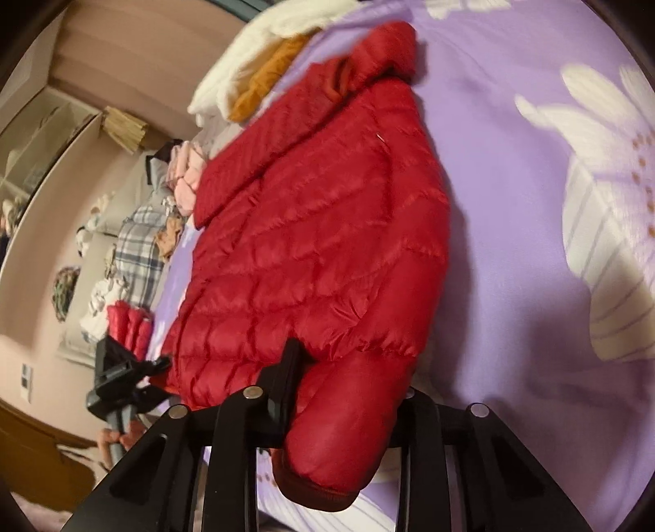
### Please report the distance between the lens and pixel (427,75). In inches, please.
The camera is 6.8 inches from pixel (427,75).

### Estimate depth: pixel (278,406). In inches, please.
Maybe 2.9 inches.

### is pixel (482,274) nearer to camera compared to pixel (378,143)
(yes/no)
yes

### What depth does the camera see pixel (486,348) at? In inches, please.
About 3.4 inches.

